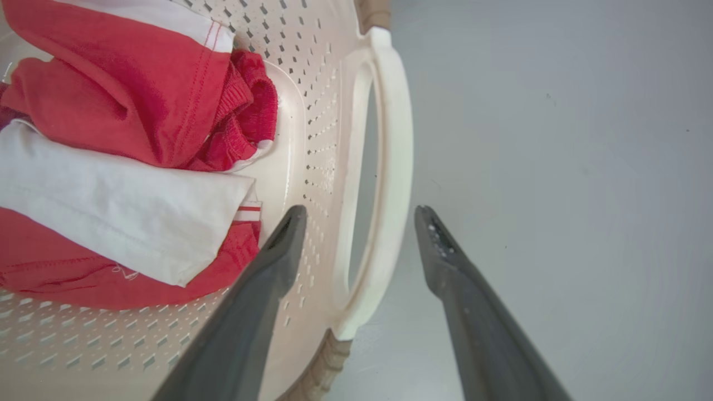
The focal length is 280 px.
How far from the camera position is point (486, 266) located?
29.6cm

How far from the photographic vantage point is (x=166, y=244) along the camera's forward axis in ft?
0.666

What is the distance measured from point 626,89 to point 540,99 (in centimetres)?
12.2

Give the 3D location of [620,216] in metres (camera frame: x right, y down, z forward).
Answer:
(0.320, 0.023, 0.323)

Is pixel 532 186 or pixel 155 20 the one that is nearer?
pixel 155 20

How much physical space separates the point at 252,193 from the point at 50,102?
0.141m

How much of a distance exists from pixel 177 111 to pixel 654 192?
523 mm

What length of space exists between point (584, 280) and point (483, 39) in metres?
0.299

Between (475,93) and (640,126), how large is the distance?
225mm

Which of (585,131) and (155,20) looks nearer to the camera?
(155,20)

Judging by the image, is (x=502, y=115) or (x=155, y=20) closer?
(x=155, y=20)

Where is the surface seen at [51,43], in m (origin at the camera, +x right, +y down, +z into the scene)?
(-0.196, -0.100, 0.165)

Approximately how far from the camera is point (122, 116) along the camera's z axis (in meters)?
0.184

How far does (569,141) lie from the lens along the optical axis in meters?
0.303

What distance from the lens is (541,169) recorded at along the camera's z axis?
0.301 meters

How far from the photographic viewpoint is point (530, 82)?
28.9 cm

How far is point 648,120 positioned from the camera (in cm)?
31.9

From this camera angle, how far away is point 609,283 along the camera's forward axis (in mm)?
327

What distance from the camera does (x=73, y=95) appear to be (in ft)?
0.558

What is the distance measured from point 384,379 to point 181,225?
0.238 m

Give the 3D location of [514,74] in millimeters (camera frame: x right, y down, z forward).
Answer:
(166, -128, 285)
